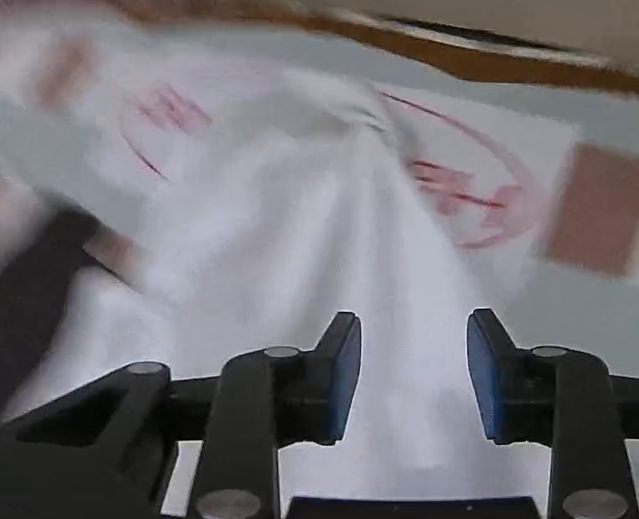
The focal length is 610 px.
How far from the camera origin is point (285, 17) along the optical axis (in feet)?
1.31

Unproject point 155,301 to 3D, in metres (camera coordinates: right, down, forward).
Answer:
(-0.088, 0.023, 0.327)

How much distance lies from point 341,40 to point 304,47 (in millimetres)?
25

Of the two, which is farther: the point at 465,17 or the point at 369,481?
the point at 465,17

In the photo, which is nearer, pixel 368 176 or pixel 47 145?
pixel 368 176

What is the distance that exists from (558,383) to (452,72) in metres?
0.27

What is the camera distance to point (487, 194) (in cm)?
29.2

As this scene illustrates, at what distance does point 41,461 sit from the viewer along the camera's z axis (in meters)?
0.07

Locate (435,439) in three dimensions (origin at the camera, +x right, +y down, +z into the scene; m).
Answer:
(0.045, 0.074, 0.244)

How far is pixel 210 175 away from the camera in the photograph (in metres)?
0.36

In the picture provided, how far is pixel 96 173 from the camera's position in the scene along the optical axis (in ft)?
1.31

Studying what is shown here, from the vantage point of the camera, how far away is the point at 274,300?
304 mm

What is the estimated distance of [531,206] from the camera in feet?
0.92

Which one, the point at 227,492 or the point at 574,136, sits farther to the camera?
the point at 574,136

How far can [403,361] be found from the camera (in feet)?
0.87

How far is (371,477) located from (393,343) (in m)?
0.06

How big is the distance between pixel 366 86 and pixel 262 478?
30.7 cm

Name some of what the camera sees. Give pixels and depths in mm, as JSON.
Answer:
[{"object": "white garment", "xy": [366, 243], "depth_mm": 303}, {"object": "blanket", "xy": [599, 210], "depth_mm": 268}]
